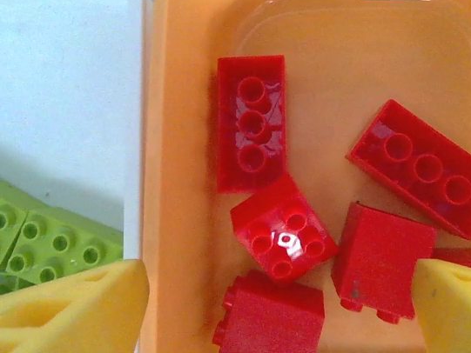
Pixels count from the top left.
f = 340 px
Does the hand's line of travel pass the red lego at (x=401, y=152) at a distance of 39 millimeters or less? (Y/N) N
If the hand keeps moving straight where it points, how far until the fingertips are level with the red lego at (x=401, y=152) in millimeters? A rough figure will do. 67 millimeters
